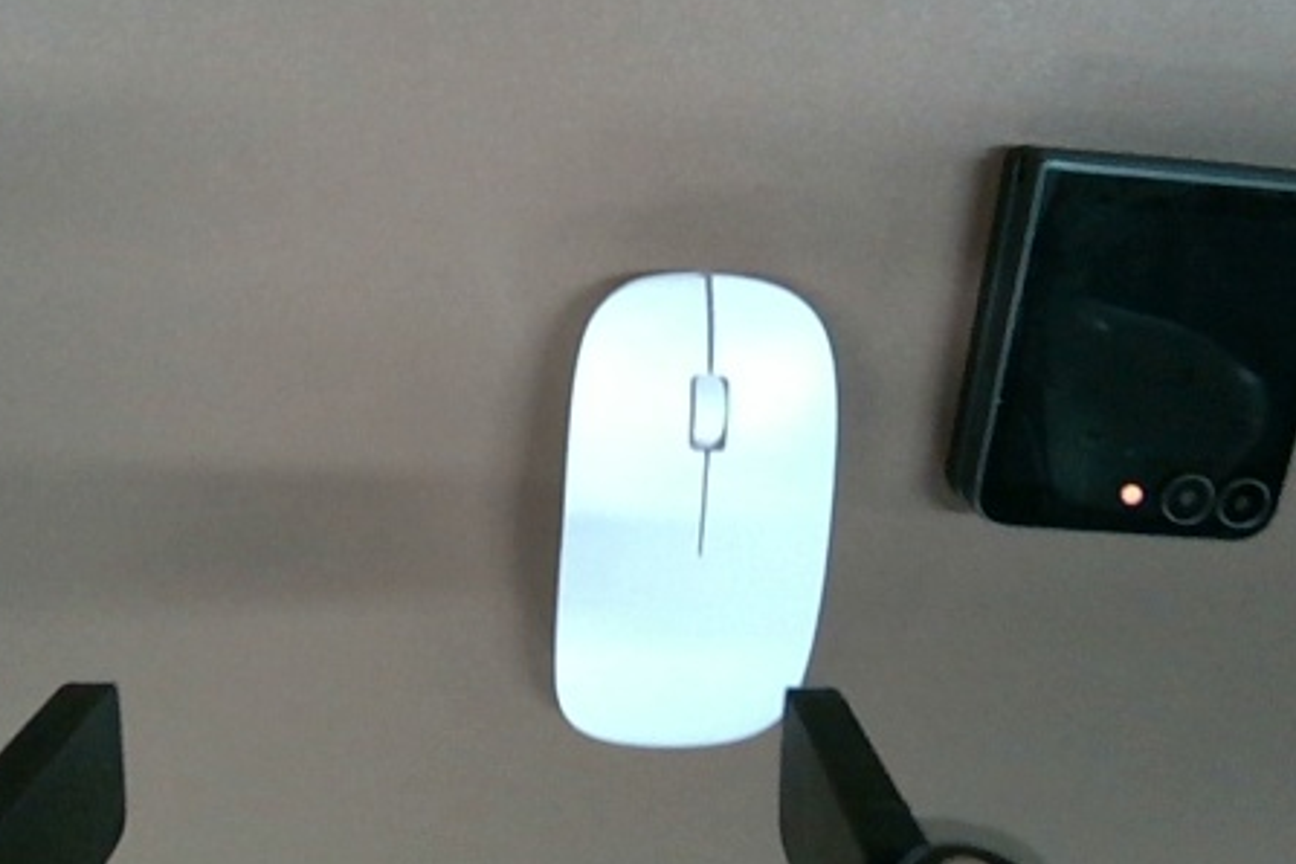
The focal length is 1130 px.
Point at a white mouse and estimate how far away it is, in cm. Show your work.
Pixel: (703, 387)
Edge pixels: (563, 501), (826, 522)
Span in the image = √((826 - 563)² + (522 - 501)²) = 264 px
True span ≈ 5.6 cm
Distance = focal length · true span / span in the image = 1130 · 5.6 / 264 = 24.0 cm
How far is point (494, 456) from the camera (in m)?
0.255
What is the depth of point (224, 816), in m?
0.274
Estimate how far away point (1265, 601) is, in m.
0.272
